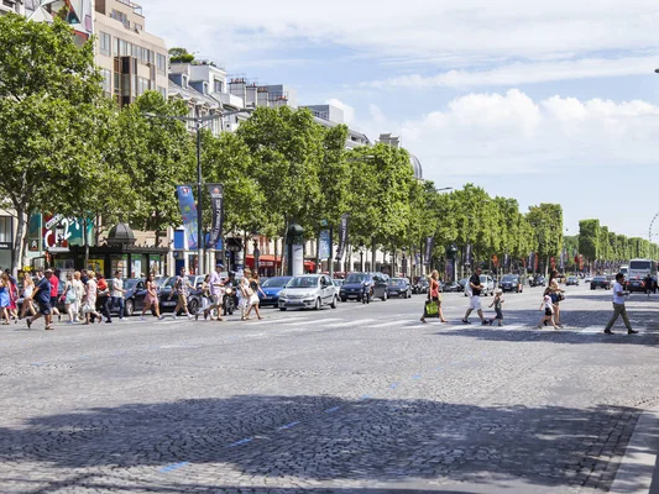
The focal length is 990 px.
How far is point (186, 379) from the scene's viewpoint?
1425 centimetres

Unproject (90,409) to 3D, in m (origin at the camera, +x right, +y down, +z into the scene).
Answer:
(-2.68, 1.83, 11.08)

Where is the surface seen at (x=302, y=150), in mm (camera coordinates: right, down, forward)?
(-1789, -6383, 64864)

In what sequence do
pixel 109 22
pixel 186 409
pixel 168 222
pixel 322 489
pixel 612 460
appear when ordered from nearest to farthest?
pixel 322 489, pixel 612 460, pixel 186 409, pixel 168 222, pixel 109 22

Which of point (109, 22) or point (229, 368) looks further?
point (109, 22)

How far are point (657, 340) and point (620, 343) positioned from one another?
2081 millimetres

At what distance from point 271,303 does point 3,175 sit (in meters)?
13.2

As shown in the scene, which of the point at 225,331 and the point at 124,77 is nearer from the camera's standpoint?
the point at 225,331

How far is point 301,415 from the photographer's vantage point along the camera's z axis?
10.9m

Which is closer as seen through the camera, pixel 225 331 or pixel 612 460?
pixel 612 460

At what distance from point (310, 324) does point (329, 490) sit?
2348 cm

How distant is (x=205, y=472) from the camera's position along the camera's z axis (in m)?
7.79

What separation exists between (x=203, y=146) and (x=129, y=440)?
188ft

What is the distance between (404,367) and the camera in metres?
16.5

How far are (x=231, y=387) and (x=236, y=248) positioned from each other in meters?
50.0

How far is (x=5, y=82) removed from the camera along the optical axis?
43.1 metres

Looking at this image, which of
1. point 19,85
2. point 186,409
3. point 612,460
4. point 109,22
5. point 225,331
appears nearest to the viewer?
point 612,460

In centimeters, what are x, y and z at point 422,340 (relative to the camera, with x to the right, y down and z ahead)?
(220, 221, 2338)

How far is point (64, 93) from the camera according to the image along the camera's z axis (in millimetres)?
44263

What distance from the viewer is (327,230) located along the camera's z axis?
71313 mm

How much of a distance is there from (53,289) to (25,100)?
39.5 feet

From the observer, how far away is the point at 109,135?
47116mm

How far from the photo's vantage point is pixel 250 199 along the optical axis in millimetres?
60999
